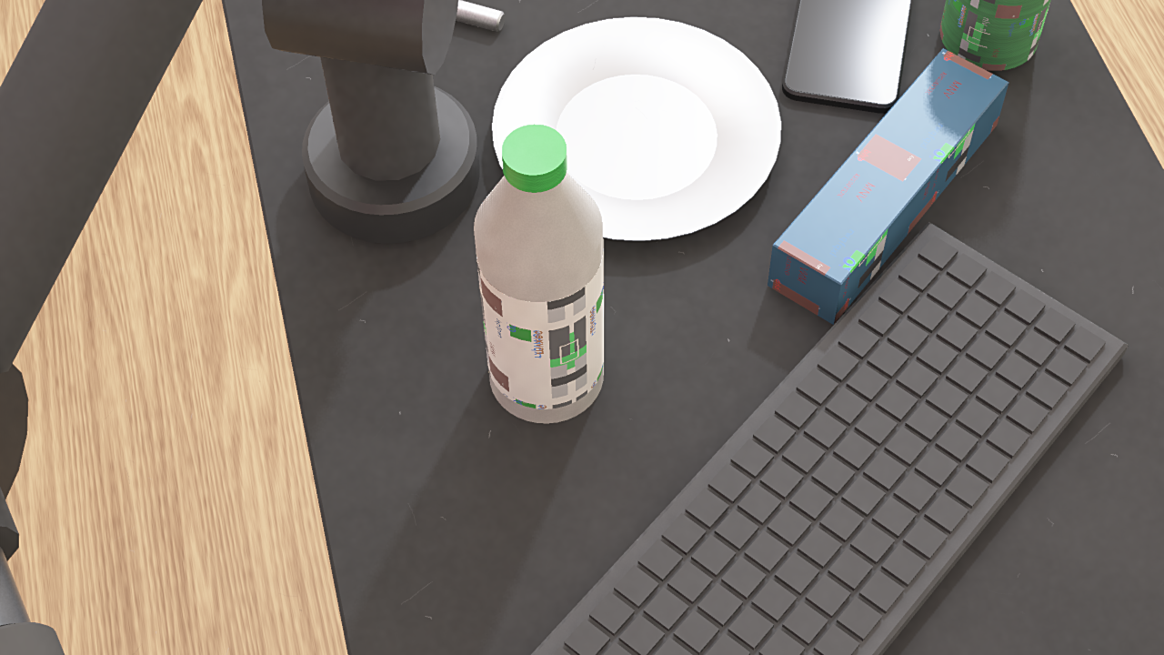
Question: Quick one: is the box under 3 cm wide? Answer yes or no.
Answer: no

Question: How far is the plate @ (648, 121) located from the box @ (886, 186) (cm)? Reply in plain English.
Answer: It's about 15.6 cm.

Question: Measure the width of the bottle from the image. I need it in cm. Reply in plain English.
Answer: Just about 6.1 cm.

